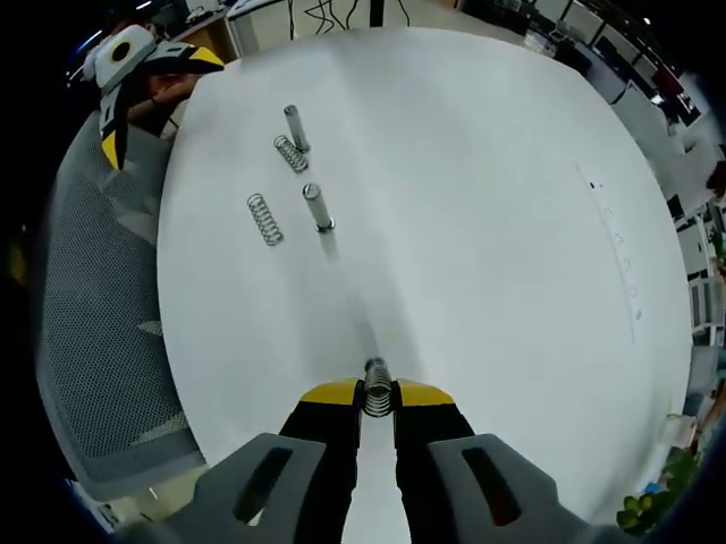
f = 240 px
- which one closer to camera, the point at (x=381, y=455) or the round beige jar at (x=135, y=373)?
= not in view
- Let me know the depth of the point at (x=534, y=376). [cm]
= 17.7
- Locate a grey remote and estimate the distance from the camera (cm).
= no grey remote in view
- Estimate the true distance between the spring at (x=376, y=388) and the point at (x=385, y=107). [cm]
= 28.8
